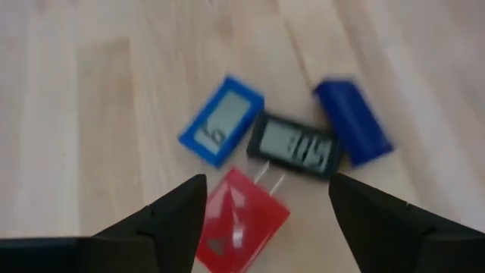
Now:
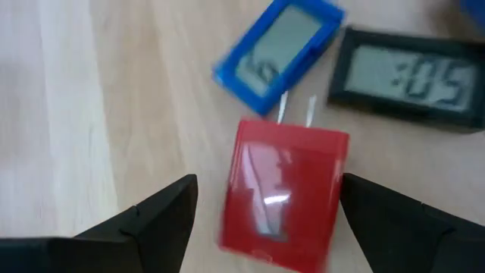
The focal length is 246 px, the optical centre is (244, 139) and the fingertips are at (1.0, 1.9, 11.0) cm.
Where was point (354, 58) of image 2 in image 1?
[265, 130]
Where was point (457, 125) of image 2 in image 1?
[318, 178]
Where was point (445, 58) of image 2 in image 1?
[315, 137]
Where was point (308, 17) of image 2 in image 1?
[241, 98]
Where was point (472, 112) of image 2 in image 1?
[326, 171]
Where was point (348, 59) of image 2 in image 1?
[263, 130]
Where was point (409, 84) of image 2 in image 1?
[295, 151]
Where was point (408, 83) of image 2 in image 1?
[295, 150]
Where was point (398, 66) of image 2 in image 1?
[290, 138]
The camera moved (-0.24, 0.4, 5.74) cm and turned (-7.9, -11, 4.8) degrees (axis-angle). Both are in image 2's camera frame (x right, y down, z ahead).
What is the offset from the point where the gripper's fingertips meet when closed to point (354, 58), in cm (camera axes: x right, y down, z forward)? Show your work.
In image 1: (265, 130)
Lens distortion: small
Corrected for the turn = (265, 130) rotated by (7.9, 11, -4.8) degrees = (312, 91)
Parallax in x = 312 - 354 = -42 px
Pixels from centre = 312 - 244 = 68 px
Depth = (focal length · move right - pixels from centre · move ahead) / parallax = (246 · (-0.24) - 68 · 5.74) / (-42) = (-59.04 - 390.32) / (-42) = -449.36 / (-42) = 10.7 cm
Right of the camera = (x - centre x) · depth / focal length = (354 - 244) · 10.7 / 246 = 4.8 cm
Down from the camera = (y - centre y) · depth / focal length = (58 - 139) · 10.7 / 246 = -3.5 cm
From the fingertips = (right, down, depth) - fingertips = (4.8, -3.5, 10.7) - (1.0, 1.9, 11.0) = (3.8, -5.4, -0.3) cm
Between the fingers? no
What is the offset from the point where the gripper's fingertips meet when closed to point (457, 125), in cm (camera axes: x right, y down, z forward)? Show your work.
In image 1: (318, 178)
Lens distortion: small
Corrected for the turn = (318, 178) rotated by (7.9, 11, -4.8) degrees = (374, 137)
Parallax in x = 374 - 457 = -83 px
Pixels from centre = 374 - 244 = 130 px
Depth = (focal length · move right - pixels from centre · move ahead) / parallax = (246 · (-0.24) - 130 · 5.74) / (-83) = (-59.04 - 746.2) / (-83) = -805.24 / (-83) = 9.7 cm
Right of the camera = (x - centre x) · depth / focal length = (457 - 244) · 9.7 / 246 = 8.4 cm
Down from the camera = (y - centre y) · depth / focal length = (125 - 139) · 9.7 / 246 = -0.6 cm
From the fingertips = (right, down, depth) - fingertips = (8.4, -0.6, 9.7) - (1.0, 1.9, 11.0) = (7.4, -2.5, -1.3) cm
Between the fingers? no
